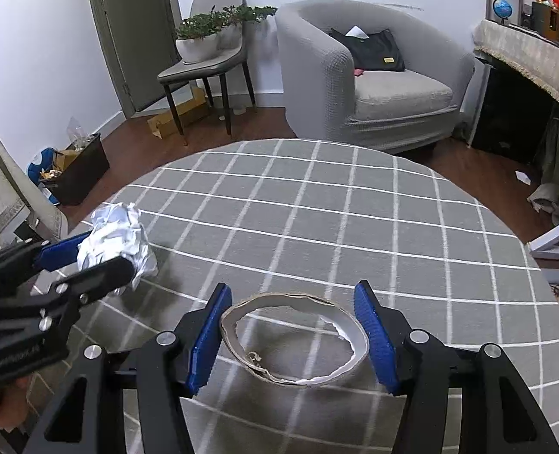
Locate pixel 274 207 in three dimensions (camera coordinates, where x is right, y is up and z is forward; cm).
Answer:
(-0.4, 1.6, 21.5)

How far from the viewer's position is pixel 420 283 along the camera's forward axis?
6.01 inches

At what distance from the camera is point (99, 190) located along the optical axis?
1.228 metres

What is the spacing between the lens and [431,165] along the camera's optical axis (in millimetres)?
1001

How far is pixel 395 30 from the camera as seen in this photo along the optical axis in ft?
2.809

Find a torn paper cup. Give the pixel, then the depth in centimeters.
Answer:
[293, 340], 14.3 centimeters

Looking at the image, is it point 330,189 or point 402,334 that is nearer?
point 402,334

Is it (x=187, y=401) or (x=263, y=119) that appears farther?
(x=263, y=119)

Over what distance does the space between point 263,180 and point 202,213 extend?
6.4 cm

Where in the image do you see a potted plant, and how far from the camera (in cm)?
[207, 39], 100.7 cm

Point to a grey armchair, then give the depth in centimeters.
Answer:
(371,73), 86.0 centimeters

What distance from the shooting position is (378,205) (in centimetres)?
20.2

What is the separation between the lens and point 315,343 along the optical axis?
5.49 inches

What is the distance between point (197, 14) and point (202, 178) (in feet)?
4.811

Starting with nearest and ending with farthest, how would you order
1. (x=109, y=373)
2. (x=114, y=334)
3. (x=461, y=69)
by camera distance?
(x=109, y=373), (x=114, y=334), (x=461, y=69)

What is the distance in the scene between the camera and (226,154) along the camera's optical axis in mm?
274

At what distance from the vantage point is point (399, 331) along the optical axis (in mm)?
78

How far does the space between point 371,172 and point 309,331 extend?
154mm

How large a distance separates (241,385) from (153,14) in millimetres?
2720

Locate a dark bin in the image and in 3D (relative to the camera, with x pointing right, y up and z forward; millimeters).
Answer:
(73, 172), at (-1133, 280, 1103)

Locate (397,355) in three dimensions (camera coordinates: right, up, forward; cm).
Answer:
(3.5, -4.0, 6.8)
